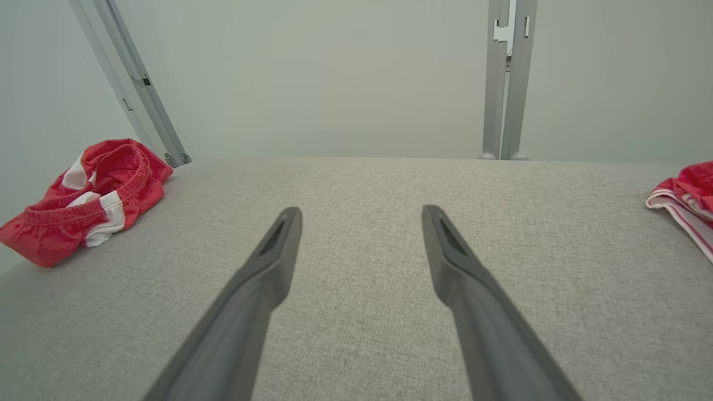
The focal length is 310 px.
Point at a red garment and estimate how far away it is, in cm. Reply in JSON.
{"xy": [50, 234], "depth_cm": 32.8}
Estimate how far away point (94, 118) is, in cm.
76.8
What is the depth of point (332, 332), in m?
0.209
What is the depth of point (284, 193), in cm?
39.0
